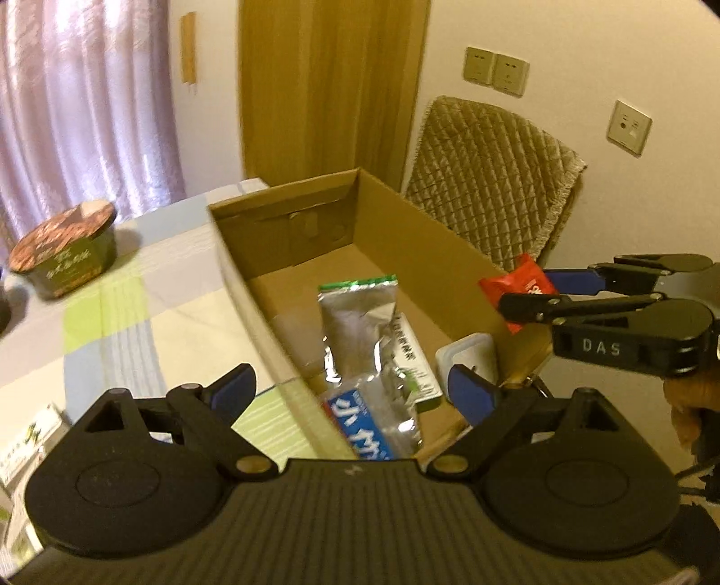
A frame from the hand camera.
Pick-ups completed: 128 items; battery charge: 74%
- How far from the camera would you say the green top strip near [358, 283] is?
- It's 33.6 cm away.
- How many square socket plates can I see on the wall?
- Three
- For the spot at pixel [291, 261] and the spot at pixel [236, 358], whose distance to the camera is larger?
- I think the spot at pixel [291, 261].
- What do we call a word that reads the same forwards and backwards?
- A word that reads the same in both directions is called a palindrome.
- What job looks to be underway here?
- Moving small items into or out of a cardboard box
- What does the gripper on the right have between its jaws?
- A small red packet
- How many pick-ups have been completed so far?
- 128 items
- Let me know whether the counter near [134, 306] is farther from the camera than 30 cm. Yes or no?
- yes
